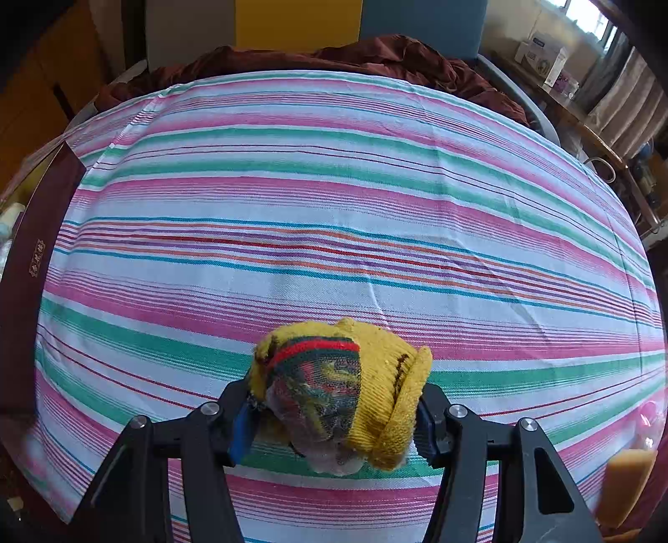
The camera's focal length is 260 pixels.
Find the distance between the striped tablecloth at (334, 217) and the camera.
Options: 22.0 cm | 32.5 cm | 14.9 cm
14.9 cm
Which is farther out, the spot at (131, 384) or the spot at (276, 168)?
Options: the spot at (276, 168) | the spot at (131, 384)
the spot at (276, 168)
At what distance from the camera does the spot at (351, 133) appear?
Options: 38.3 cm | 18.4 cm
18.4 cm
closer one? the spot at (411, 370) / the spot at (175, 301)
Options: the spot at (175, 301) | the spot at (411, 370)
the spot at (411, 370)
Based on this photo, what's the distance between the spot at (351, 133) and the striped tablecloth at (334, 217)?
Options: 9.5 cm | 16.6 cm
9.5 cm
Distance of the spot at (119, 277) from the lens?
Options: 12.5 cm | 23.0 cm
12.5 cm
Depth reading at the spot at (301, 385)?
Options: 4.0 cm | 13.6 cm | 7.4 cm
7.4 cm
